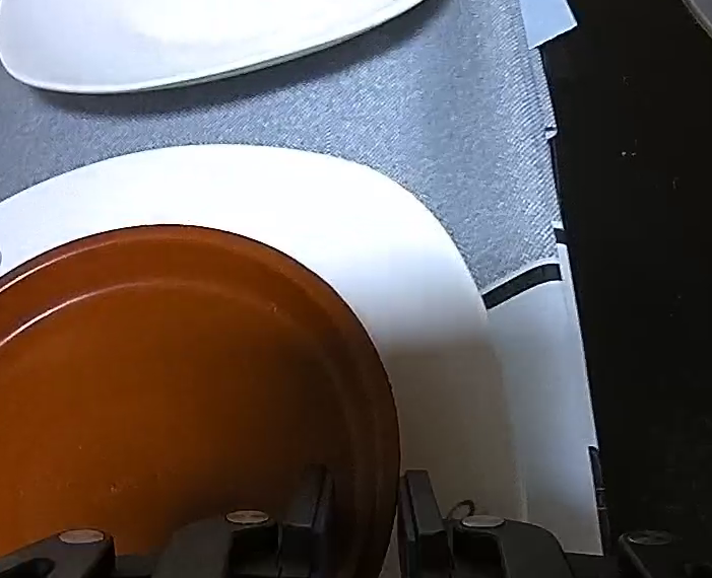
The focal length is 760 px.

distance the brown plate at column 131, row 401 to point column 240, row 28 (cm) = 17.2
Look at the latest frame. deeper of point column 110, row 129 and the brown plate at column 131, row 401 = point column 110, row 129
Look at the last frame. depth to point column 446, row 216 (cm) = 21.7
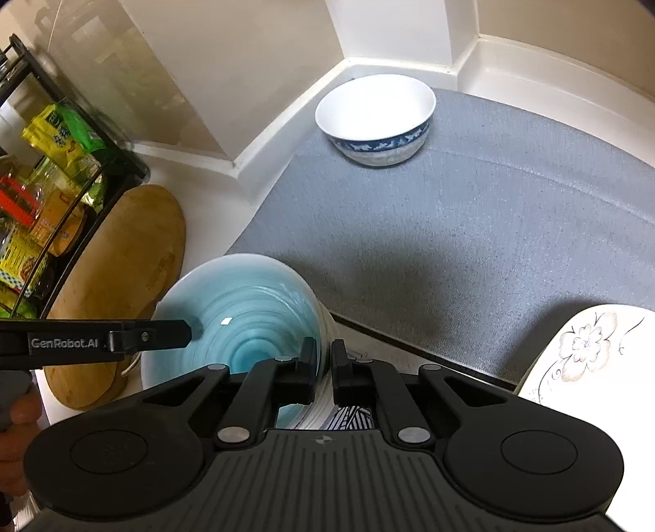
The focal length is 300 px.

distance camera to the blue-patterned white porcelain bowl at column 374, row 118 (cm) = 30.4
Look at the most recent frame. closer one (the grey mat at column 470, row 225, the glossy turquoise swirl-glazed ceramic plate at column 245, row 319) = glossy turquoise swirl-glazed ceramic plate
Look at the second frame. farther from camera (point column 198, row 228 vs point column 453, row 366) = point column 198, row 228
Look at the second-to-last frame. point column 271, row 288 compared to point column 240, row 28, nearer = point column 271, row 288
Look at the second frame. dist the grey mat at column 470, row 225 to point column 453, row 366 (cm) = 12.3
